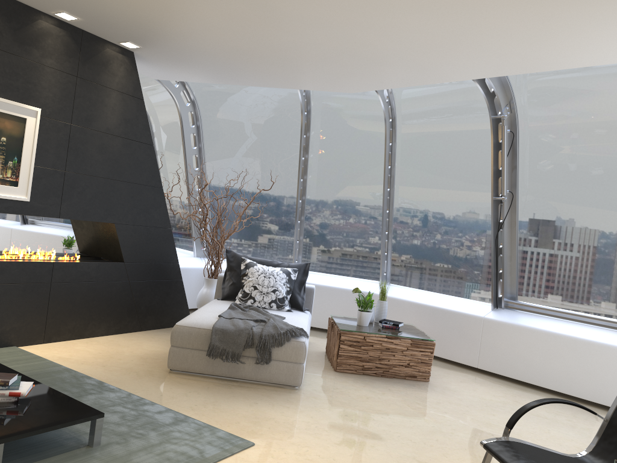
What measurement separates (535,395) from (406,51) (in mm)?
3549

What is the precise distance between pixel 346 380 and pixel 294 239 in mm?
2772

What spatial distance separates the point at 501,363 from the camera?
578 centimetres

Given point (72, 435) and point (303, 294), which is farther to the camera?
point (303, 294)

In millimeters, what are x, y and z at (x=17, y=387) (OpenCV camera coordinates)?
(-1618, 868, 2968)

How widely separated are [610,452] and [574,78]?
3.74 metres

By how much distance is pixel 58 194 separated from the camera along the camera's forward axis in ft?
16.0

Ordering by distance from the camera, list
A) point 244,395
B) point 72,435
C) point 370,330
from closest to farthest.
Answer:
point 72,435
point 244,395
point 370,330

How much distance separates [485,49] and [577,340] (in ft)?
9.90

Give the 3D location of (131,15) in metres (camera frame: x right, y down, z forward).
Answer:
(-1.45, -1.77, 4.37)

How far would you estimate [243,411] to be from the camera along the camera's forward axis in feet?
12.5

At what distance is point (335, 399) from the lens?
437 centimetres

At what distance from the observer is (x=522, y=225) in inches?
236

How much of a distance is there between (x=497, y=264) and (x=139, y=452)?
4.47 m

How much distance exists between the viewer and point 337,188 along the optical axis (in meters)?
7.33

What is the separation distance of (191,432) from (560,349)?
12.7 ft

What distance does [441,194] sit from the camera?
663cm

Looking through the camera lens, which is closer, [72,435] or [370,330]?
[72,435]

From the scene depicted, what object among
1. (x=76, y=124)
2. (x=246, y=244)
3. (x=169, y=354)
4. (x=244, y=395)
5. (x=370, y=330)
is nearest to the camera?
(x=244, y=395)

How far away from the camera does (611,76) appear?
492 centimetres

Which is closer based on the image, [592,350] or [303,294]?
[592,350]

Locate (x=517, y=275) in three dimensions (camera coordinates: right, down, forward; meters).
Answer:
(2.41, 0.51, 6.15)

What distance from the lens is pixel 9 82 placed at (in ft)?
14.4
